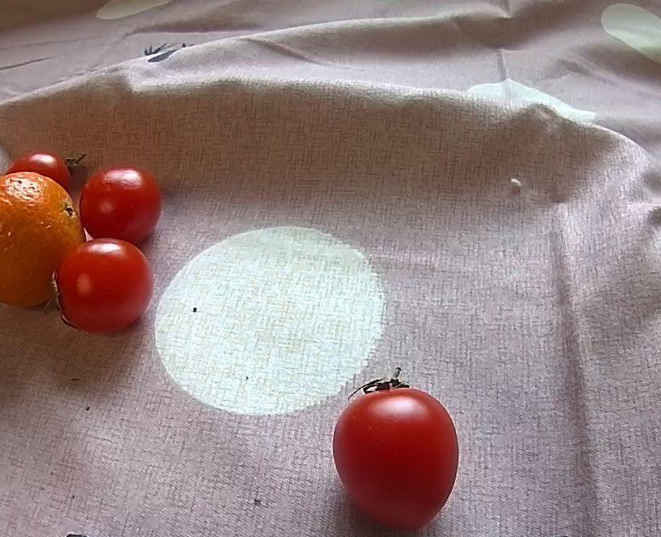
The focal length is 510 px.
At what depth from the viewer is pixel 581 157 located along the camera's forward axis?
0.168 m

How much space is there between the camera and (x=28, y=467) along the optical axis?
0.359 feet

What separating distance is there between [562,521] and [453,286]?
0.075 m

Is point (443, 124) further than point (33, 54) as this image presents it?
No

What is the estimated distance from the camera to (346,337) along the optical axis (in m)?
0.140

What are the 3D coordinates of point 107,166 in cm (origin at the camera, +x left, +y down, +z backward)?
(8.5, -4.4, -18.3)

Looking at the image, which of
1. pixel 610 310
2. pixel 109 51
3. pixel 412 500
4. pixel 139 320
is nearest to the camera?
pixel 412 500

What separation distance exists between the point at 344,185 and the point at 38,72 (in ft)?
0.786

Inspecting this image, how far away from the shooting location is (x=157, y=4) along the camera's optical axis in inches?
13.39

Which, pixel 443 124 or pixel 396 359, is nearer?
pixel 396 359

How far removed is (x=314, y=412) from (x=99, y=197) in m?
0.097

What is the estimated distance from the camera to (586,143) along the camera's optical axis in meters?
0.170

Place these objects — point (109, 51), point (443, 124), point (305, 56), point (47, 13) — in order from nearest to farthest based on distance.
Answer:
point (443, 124) → point (305, 56) → point (109, 51) → point (47, 13)

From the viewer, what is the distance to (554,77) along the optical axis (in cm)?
26.9

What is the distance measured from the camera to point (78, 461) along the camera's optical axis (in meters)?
0.112

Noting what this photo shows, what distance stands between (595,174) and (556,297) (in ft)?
0.192

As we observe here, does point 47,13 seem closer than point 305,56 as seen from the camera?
No

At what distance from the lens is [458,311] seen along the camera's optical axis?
14.4 centimetres

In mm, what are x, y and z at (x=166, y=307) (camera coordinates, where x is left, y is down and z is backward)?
(49, 10, -147)

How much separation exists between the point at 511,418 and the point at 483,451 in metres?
0.012

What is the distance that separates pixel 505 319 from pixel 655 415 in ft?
0.169

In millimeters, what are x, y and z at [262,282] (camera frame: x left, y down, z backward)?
(21, 4, -154)

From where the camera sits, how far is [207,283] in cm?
15.4
